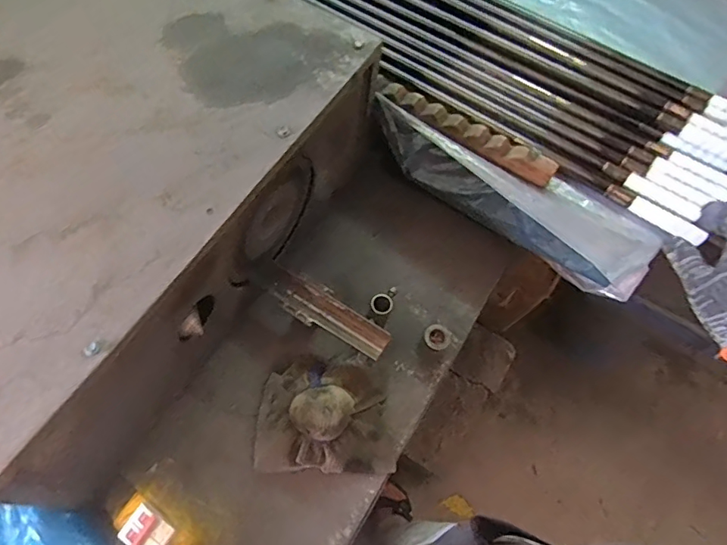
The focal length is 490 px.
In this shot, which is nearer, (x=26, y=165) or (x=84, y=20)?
(x=26, y=165)

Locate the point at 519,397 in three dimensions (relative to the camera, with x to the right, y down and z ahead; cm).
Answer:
(39.5, 32.0, 127.8)

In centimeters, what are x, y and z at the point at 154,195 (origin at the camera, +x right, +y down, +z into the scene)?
(-19.4, -7.1, 44.0)

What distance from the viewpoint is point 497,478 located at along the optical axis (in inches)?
49.50

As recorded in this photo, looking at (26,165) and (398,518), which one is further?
(398,518)

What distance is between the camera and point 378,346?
0.565 meters

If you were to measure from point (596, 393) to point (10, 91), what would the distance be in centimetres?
126.0

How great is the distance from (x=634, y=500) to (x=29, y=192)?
1.328 m

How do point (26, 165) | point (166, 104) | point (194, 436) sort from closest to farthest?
1. point (26, 165)
2. point (166, 104)
3. point (194, 436)

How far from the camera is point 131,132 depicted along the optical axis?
18.51 inches

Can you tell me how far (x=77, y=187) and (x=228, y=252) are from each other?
0.154 m

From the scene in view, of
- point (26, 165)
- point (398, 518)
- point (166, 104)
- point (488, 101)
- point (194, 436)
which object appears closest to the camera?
point (26, 165)

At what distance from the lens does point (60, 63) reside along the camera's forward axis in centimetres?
48.2

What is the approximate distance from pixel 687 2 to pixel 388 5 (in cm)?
44.0

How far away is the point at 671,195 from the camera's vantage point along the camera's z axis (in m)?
0.597

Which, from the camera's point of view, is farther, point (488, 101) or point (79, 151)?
point (488, 101)

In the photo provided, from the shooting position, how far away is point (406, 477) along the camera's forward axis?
124.4cm

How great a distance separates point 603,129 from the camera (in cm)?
62.9

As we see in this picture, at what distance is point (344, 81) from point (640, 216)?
0.375 m

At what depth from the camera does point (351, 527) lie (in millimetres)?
538

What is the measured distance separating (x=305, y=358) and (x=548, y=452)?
89.7cm

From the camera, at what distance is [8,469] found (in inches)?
13.26

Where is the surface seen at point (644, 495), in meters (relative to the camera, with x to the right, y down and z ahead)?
(0.639, 0.511, 1.158)
